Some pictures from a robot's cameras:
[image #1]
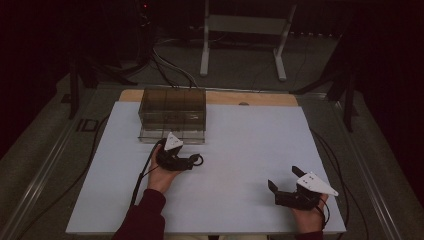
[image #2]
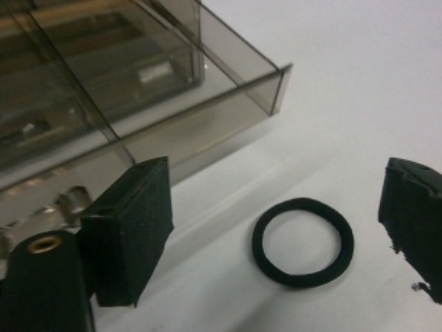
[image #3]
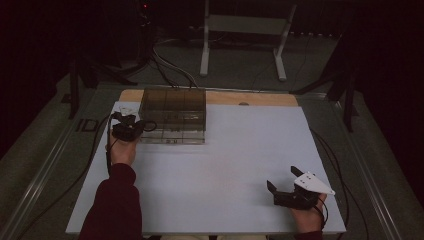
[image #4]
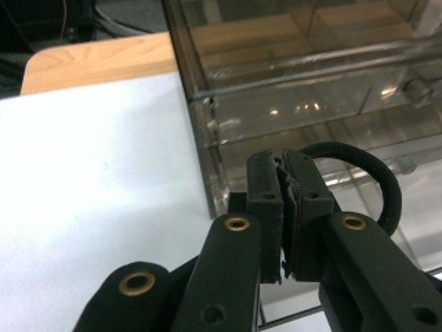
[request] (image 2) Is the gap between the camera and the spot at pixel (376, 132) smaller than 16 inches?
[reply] Yes
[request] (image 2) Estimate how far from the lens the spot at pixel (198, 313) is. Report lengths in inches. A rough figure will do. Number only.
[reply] 5
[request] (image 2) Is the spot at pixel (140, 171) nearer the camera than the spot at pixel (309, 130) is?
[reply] Yes
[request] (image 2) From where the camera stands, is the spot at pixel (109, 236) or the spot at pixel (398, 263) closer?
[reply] spot at pixel (109, 236)
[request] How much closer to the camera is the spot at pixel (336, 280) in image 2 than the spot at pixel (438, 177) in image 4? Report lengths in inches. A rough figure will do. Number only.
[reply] 3
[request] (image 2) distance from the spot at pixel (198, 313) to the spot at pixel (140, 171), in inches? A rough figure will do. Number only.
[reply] 3
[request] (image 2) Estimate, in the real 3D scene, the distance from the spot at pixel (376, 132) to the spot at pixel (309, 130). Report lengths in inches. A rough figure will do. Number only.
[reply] 2
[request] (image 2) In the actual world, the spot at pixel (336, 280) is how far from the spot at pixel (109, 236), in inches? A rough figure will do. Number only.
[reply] 4
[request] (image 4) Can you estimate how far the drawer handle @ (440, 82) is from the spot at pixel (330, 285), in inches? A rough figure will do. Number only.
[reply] 5
